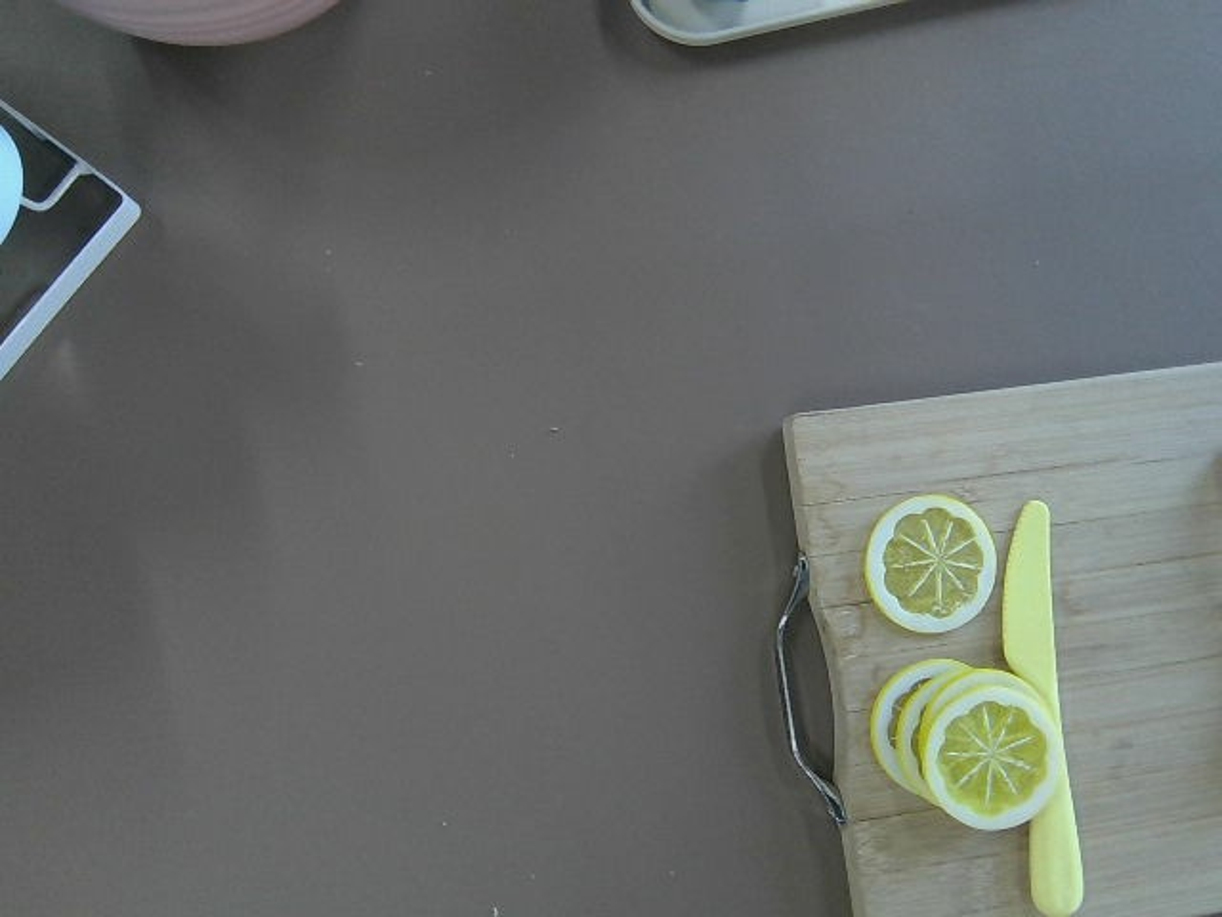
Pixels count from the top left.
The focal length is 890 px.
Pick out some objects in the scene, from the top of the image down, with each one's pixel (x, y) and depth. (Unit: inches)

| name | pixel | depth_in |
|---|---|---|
| light blue dish | [10, 163] | 12.1 |
| wooden cutting board | [1127, 470] | 15.6 |
| lemon slice | [930, 562] | 14.9 |
| yellow knife | [1028, 614] | 14.9 |
| lemon slice | [970, 679] | 14.4 |
| lemon slice | [884, 713] | 14.6 |
| lemon slice | [909, 719] | 14.5 |
| lemon slice | [991, 755] | 14.2 |

